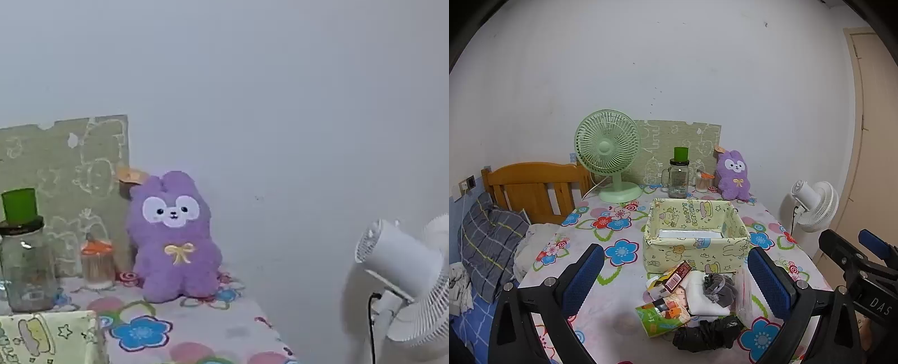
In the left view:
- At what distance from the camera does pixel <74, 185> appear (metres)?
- The camera is 0.716 metres from pixel <74, 185>.
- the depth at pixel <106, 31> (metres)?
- The depth is 0.695 metres.
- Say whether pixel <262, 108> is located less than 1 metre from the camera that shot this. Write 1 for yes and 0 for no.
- 1
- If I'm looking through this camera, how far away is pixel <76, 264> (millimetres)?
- That's 734 millimetres.
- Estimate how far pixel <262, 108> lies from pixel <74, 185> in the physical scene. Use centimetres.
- I'd say 36.7 centimetres.
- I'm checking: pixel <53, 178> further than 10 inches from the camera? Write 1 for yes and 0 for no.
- 1
